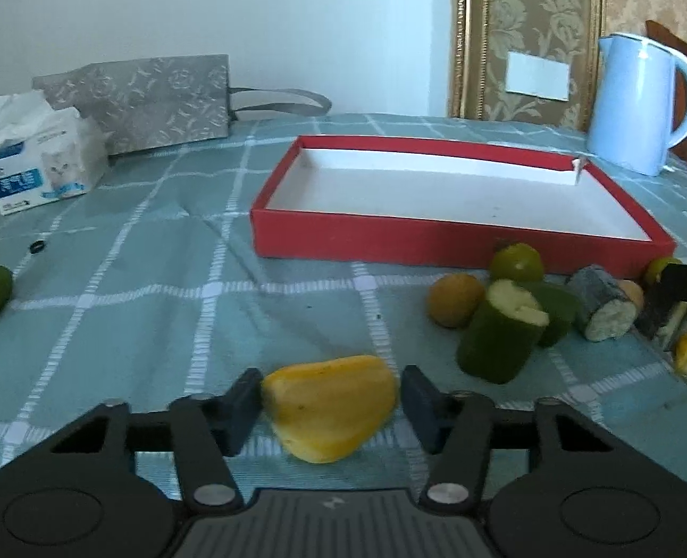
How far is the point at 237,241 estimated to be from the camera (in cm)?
27.4

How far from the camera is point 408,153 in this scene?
39.6 centimetres

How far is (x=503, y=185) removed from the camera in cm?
37.7

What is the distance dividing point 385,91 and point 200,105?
454 mm

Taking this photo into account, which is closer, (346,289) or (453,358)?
(453,358)

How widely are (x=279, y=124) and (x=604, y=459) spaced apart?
0.603 m

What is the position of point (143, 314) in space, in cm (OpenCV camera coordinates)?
(-11.4, 2.0, 20.8)

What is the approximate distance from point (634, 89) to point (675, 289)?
1.699 feet

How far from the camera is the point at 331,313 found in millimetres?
215

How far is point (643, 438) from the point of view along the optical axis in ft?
0.450

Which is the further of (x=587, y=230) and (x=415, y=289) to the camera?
(x=587, y=230)

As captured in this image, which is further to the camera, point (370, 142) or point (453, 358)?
point (370, 142)

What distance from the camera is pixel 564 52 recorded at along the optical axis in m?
0.690

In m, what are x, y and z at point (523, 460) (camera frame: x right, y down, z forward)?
(0.071, 0.071, 0.134)

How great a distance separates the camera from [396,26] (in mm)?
707

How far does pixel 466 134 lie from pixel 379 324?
46.7 cm

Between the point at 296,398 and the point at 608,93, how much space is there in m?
0.695

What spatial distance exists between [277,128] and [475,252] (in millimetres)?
410

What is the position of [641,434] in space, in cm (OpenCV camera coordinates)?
(14.2, 7.3, 13.9)

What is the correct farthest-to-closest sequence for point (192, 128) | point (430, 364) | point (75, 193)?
point (192, 128) → point (75, 193) → point (430, 364)

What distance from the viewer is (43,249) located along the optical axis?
268 millimetres

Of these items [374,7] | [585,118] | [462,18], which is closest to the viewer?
[462,18]

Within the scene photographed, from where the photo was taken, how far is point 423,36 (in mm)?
726
